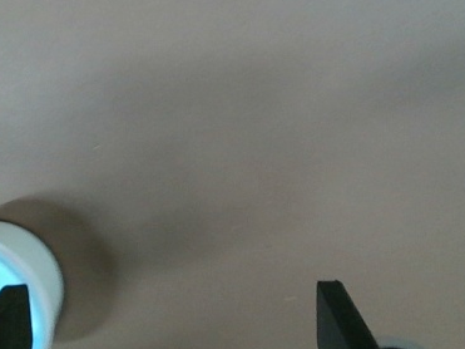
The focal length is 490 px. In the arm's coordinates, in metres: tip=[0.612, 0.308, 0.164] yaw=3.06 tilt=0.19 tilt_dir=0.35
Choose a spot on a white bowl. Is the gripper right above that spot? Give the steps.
White bowl: at (43, 275)
Going straight down, the gripper lands at: (229, 154)
Offset right in the image ≈ -0.121 m
Offset up in the image ≈ -0.077 m
Image right, in the arm's axes = (cos(yaw), sin(yaw)) = (cos(3.06), sin(3.06)) = (-0.997, 0.082)
Image up, in the arm's axes = (-sin(yaw), cos(yaw)) = (-0.082, -0.997)
Move = offset right × image right + offset up × image up = -0.121 × (-0.997, 0.082) + (-0.077) × (-0.082, -0.997) = (0.127, 0.067) m
New position = tip + move = (0.612, 0.308) + (0.127, 0.067) = (0.739, 0.375) m
Length of the move = √(0.127² + 0.067²) = 0.144 m
Lined up (within 0.02 m)? 0.144 ≥ 0.02, so no
